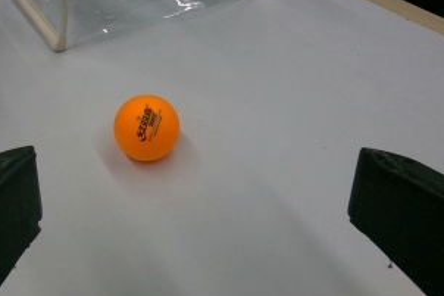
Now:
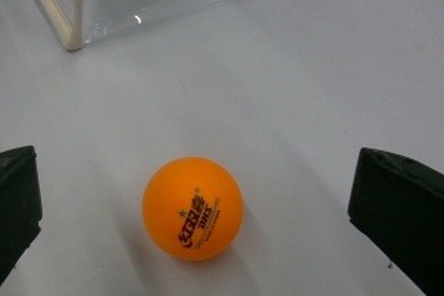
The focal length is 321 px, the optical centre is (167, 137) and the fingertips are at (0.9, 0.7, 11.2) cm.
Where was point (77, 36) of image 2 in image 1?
[62, 41]
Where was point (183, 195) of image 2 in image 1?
[139, 108]
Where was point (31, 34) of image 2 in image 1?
[26, 41]
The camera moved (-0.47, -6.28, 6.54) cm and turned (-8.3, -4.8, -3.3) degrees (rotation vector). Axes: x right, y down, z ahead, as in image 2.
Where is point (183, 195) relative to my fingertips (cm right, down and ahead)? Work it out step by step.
Same point in image 1: (139, 108)
Lens distortion: small
Corrected for the turn = (139, 108) rotated by (8.3, 4.8, 3.3) degrees = (169, 60)
Parallax in y = 60 − 195 = -135 px
Pixels from centre = 60 − 137 = -77 px
Depth = (focal length × move down − pixels from centre × move ahead) / parallax = (321 × (-6.28) − (-77) × 6.54) / (-135) = (-2015.88 − (-503.58)) / (-135) = -1512.3 / (-135) = 11.2 cm
Right of the camera = (x − centre x) × depth / focal length = (183 − 167) × 11.2 / 321 = 0.6 cm
Down from the camera = (y − centre y) × depth / focal length = (195 − 137) × 11.2 / 321 = 2.0 cm
Offset = (right, down, depth) − fingertips = (0.6, 2.0, 11.2) − (0.9, 0.7, 11.2) = (-0.3, 1.3, 0.0) cm
If I closed now, would that point be between the fingertips? maybe
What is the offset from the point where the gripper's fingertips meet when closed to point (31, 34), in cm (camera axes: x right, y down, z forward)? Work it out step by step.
Same point in image 1: (26, 41)
Lens distortion: small
Corrected for the turn = (26, 41) rotated by (8.3, 4.8, 3.3) degrees = (57, -16)
Parallax in y = -16 − 34 = -50 px
Pixels from centre = -16 − 137 = -153 px
Depth = (focal length × move down − pixels from centre × move ahead) / parallax = (321 × (-6.28) − (-153) × 6.54) / (-50) = (-2015.88 − (-1000.62)) / (-50) = -1015.26 / (-50) = 20.3 cm
Right of the camera = (x − centre x) × depth / focal length = (31 − 167) × 20.3 / 321 = -8.6 cm
Down from the camera = (y − centre y) × depth / focal length = (34 − 137) × 20.3 / 321 = -6.5 cm
Offset = (right, down, depth) − fingertips = (-8.6, -6.5, 20.3) − (0.9, 0.7, 11.2) = (-9.5, -7.2, 9.1) cm
If I closed now, would that point be between the fingertips? no
